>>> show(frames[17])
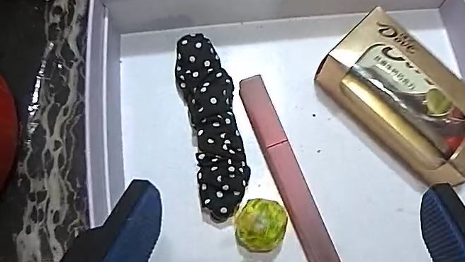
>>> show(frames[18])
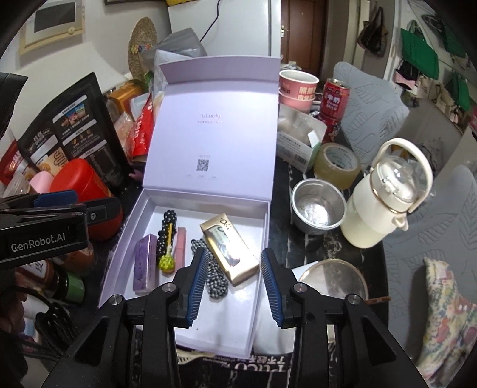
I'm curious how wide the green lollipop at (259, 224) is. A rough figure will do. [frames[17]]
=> 25 mm
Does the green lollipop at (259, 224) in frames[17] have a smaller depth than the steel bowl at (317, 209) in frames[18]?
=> yes
